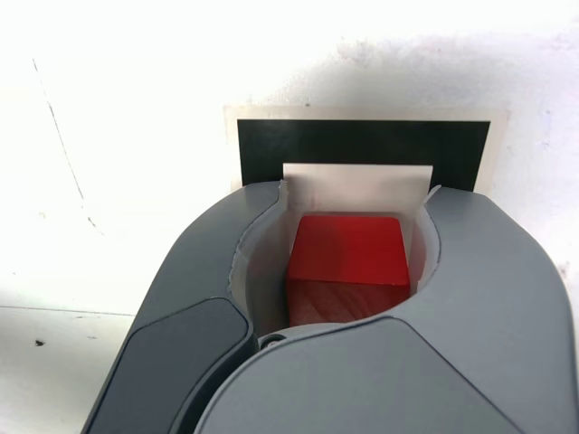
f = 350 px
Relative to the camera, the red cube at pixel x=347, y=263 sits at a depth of 12 cm.
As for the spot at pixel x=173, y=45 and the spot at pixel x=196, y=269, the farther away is the spot at pixel x=173, y=45.
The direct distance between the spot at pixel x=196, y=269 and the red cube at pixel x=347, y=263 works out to 6 cm.
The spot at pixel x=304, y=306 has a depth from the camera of 12 cm.
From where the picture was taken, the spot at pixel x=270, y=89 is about 13 cm away.
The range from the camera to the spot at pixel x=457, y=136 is 14 cm.
